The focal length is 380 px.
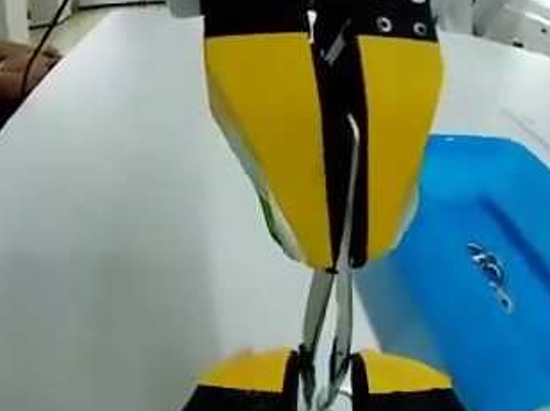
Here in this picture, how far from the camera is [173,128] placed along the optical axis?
0.295 m

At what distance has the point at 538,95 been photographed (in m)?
0.497

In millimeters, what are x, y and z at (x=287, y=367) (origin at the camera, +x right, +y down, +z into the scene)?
(2, 43, 93)

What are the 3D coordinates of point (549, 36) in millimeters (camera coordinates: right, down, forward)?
(2203, -1381, 2239)

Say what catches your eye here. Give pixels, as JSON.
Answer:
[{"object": "thin tweezers", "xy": [342, 319]}]

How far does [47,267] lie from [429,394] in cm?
19.0

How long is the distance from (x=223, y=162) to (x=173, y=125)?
7.0cm

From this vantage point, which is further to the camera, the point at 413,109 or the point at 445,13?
the point at 445,13

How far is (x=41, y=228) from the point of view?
0.648 feet

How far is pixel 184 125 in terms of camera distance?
0.300m

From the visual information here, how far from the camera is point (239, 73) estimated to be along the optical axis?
2.64 inches

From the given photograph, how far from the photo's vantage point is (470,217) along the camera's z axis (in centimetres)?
23.5

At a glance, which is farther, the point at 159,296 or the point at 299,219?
the point at 159,296

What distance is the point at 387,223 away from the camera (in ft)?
0.246

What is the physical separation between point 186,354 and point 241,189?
4.71 inches

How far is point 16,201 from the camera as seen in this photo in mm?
211

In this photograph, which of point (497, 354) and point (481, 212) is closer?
point (497, 354)

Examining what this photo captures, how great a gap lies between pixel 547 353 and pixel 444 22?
7.337 ft
